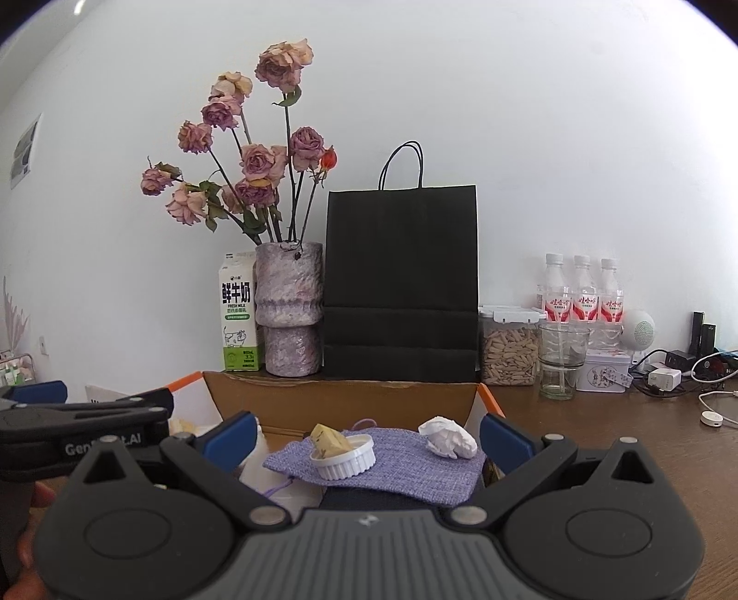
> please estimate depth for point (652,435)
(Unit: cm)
Approx. 30.9 cm.
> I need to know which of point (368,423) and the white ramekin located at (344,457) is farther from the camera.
Point (368,423).
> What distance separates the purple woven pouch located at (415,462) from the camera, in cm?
Approx. 21.1 cm.
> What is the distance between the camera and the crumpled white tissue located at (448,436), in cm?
Approx. 21.9 cm.
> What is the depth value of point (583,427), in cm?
Approx. 36.9 cm.
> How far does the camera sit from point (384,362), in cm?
Approx. 57.1 cm.
